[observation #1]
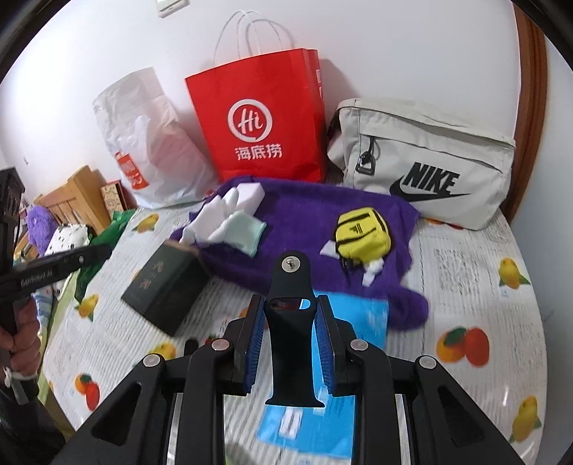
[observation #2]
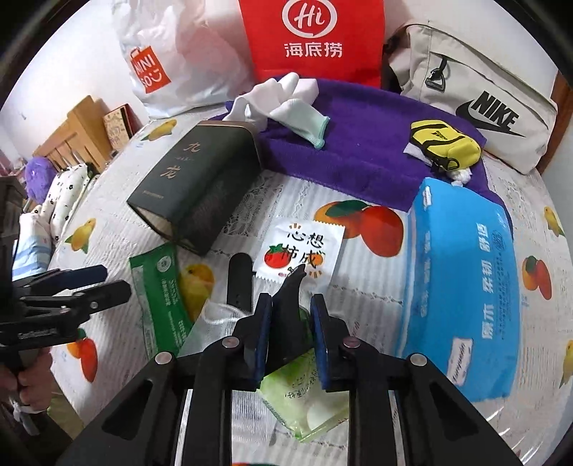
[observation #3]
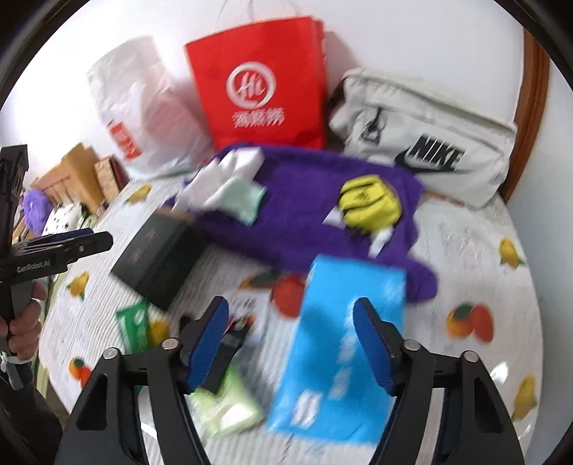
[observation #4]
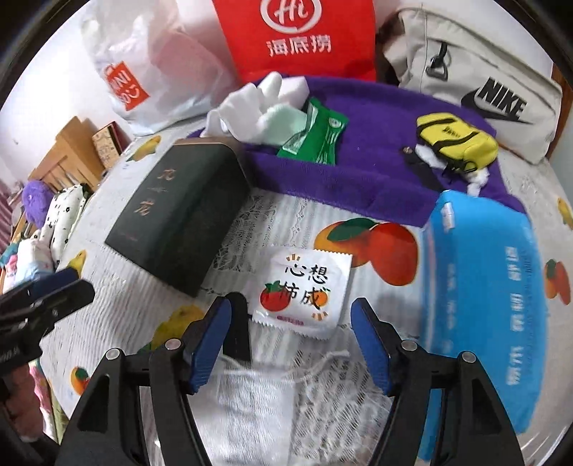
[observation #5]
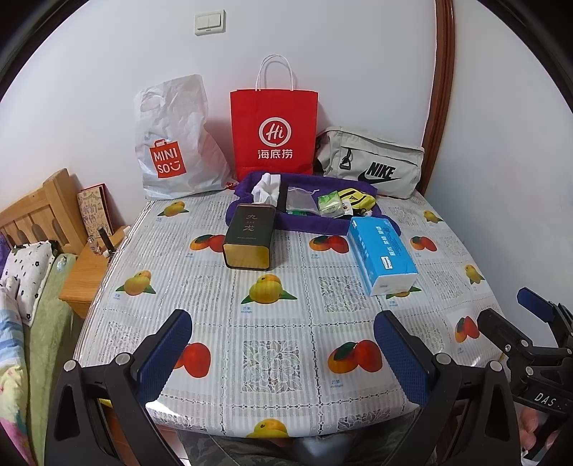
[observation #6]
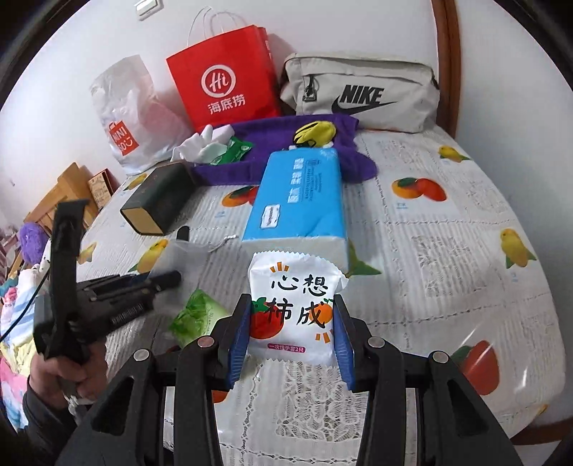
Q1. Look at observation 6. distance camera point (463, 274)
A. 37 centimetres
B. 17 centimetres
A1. B

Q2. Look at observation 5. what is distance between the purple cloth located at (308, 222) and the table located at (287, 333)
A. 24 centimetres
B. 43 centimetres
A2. A

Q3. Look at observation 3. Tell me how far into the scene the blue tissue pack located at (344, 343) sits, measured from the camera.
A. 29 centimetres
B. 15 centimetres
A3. B

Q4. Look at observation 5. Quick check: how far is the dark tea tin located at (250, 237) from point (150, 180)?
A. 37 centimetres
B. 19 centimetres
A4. A

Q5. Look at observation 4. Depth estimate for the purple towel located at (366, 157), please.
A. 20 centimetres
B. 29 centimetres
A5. A

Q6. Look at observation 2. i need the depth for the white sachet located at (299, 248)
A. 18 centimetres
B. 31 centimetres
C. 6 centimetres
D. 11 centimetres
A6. A

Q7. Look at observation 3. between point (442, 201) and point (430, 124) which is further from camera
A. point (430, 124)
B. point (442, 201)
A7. B

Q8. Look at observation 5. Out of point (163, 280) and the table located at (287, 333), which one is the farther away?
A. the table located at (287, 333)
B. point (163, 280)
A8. B

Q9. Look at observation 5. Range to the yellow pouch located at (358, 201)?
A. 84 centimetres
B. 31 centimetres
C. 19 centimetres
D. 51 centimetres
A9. D

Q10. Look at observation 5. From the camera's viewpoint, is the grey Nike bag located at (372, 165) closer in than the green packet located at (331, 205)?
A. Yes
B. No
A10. B

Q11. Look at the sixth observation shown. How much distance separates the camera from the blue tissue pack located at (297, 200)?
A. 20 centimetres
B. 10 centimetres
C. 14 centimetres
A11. A

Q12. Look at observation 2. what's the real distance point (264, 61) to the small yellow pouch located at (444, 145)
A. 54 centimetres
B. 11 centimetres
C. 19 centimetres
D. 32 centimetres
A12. D

